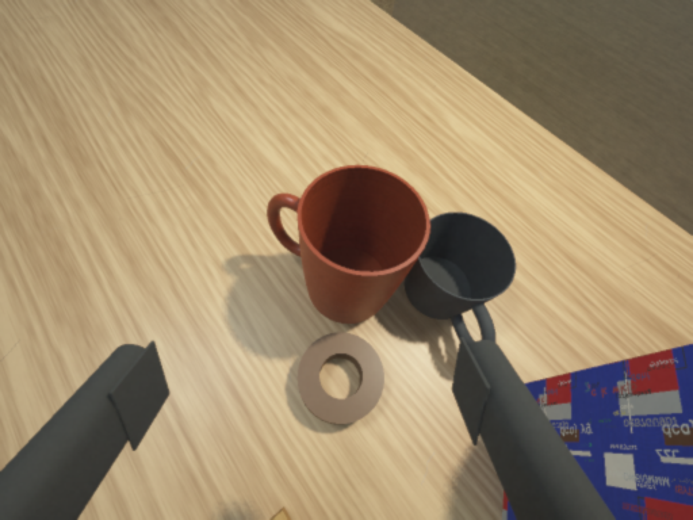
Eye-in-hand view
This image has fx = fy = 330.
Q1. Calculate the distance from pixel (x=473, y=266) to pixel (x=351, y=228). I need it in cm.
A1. 11.6

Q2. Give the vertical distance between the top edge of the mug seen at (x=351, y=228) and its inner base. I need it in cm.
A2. 10.0

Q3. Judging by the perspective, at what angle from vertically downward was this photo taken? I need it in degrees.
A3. 28

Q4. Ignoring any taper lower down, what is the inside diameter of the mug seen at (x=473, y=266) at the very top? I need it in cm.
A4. 7.3

